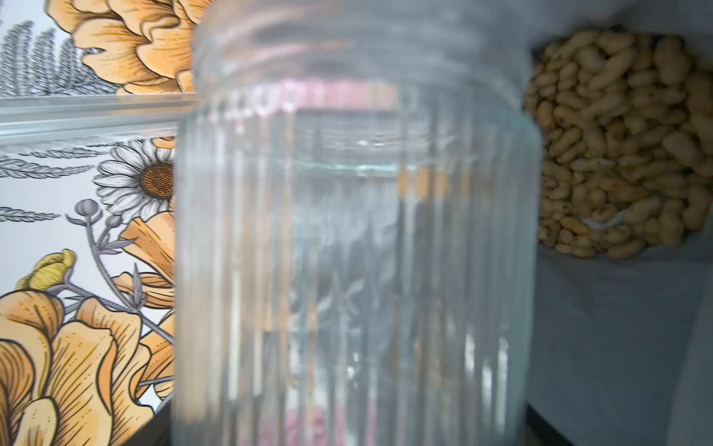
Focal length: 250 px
- In this picture, how far from the camera is the point at (x=103, y=16)? Use millimeters.
= 254
- What depth does the camera see the point at (x=543, y=119) at? Use millimeters.
= 226
- closer one? the point at (x=590, y=216) / the point at (x=609, y=383)
= point at (x=609, y=383)
- From where this photo was taken, how far away is the point at (x=543, y=108)? Use millimeters.
= 222
- What's the z-distance of the point at (x=618, y=117) from the camera? Use millimeters.
= 198
- Quick check: how far is the point at (x=618, y=117) from the point at (x=543, y=108)? Use millimeters.
= 50
